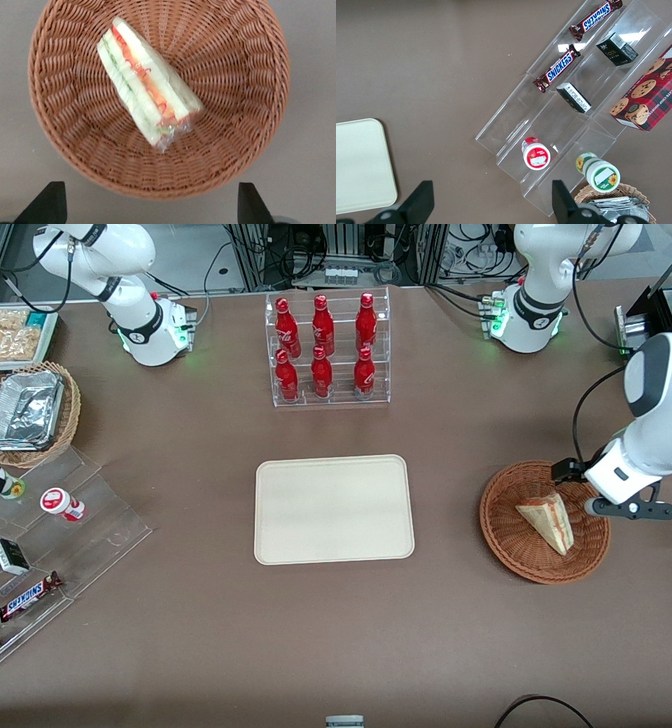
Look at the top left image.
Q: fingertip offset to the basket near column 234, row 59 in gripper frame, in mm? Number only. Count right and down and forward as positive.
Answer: (85, -60, 208)
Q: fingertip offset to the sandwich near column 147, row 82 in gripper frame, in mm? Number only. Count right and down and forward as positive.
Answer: (-14, -43, 123)
